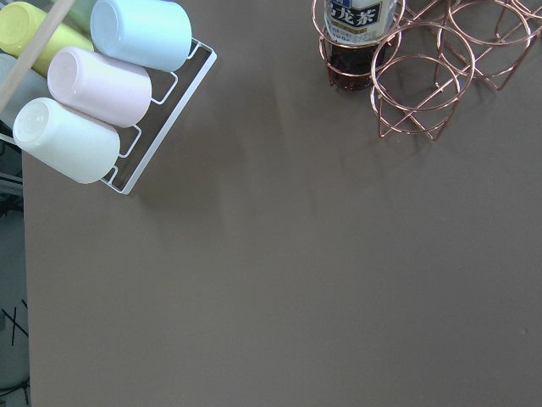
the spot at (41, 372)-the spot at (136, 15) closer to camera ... The spot at (136, 15)
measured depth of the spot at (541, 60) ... 43.7 cm
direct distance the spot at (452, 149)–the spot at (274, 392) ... 34.3 cm
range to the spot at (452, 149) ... 44.6 cm
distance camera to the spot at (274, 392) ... 45.2 cm
